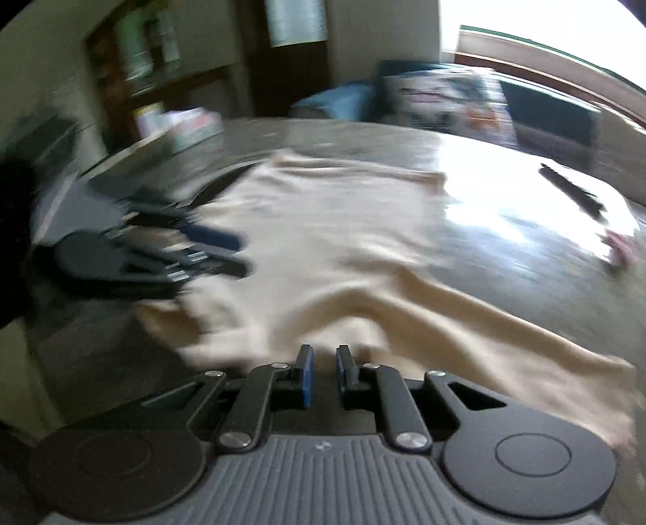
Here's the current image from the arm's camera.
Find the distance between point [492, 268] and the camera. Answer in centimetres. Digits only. 26.0
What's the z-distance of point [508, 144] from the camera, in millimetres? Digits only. 1203
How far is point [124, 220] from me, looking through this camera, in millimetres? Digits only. 186
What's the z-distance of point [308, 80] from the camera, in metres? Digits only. 2.005
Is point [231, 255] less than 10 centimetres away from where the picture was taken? No.
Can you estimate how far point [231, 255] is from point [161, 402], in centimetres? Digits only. 16.7
